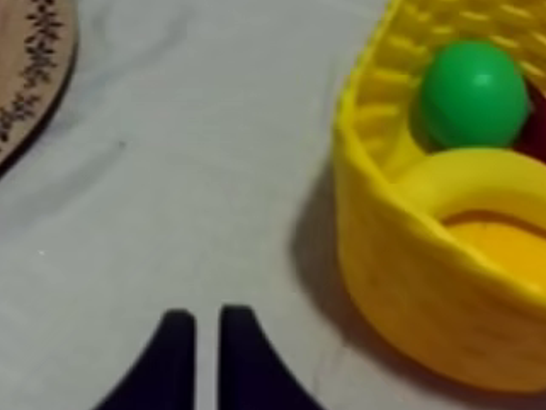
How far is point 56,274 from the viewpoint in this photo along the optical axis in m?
0.291

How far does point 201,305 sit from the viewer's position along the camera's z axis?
0.968ft

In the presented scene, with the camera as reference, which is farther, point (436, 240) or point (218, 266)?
point (218, 266)

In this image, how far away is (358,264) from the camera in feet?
0.852

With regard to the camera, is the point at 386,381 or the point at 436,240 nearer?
the point at 436,240

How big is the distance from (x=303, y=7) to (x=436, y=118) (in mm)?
138

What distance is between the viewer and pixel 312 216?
1.093 feet

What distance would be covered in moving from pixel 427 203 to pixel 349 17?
0.170 m

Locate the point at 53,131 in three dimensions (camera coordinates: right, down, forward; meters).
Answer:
(-0.117, -0.039, 0.339)

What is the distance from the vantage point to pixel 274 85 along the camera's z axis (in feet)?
1.260

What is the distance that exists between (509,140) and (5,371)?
0.919 feet

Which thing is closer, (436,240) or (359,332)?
(436,240)

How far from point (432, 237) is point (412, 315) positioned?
0.162 feet

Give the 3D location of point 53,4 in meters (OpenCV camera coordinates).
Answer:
(-0.136, -0.125, 0.383)

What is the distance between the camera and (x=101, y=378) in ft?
0.875

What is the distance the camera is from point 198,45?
0.395 m

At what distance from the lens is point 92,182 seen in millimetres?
323

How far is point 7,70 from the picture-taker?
35.0cm

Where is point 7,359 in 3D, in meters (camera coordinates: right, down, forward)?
(-0.113, 0.068, 0.263)

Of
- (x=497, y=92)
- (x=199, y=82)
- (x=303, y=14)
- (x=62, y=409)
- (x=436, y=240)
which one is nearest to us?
(x=436, y=240)

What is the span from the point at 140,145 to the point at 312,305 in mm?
123

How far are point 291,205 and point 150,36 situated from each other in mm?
145

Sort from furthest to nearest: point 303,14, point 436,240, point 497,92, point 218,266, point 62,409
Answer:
point 303,14, point 497,92, point 218,266, point 62,409, point 436,240
